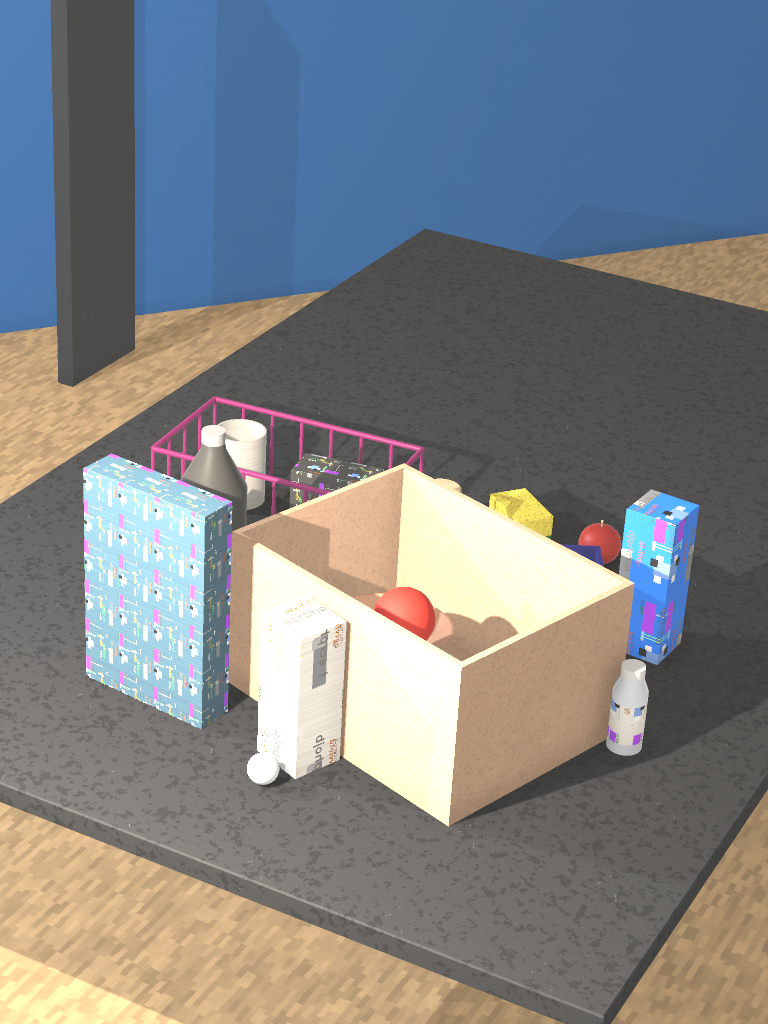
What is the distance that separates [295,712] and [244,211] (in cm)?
310.4

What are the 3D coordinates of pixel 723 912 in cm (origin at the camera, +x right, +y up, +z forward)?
(55.0, -64.8, 353.2)

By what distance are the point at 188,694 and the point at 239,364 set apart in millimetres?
1072

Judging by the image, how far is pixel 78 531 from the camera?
10.255 feet

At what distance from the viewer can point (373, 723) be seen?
8.533 feet

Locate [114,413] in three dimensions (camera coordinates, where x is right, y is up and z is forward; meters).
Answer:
(-0.620, 0.226, 5.016)

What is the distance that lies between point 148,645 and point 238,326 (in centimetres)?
285.6

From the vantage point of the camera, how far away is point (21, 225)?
5.266 metres

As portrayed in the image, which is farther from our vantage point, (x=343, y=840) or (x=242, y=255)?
(x=242, y=255)

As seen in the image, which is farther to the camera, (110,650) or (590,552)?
(590,552)

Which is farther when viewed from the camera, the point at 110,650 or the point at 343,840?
the point at 110,650

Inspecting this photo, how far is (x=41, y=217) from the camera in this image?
5279 mm

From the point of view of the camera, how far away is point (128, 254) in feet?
17.000

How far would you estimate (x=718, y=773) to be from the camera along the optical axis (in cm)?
267.9

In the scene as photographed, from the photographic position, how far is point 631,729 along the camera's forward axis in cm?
268.4

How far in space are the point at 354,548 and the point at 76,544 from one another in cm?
45.8

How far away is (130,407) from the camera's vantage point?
5.048 metres

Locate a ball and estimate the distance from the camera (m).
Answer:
(263, 768), 2.585 m
